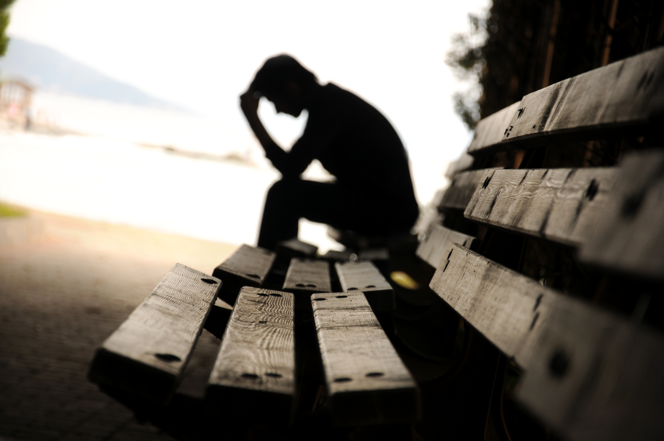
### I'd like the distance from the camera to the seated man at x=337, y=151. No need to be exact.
Roughly 87 in

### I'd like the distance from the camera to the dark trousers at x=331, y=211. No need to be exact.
Roughly 83 in

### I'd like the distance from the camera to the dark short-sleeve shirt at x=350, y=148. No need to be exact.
Roughly 86 in

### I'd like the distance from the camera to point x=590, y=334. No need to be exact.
Roughly 28 in

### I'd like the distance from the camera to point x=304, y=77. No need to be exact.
Roughly 84 in

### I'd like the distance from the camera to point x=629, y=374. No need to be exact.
Roughly 27 in

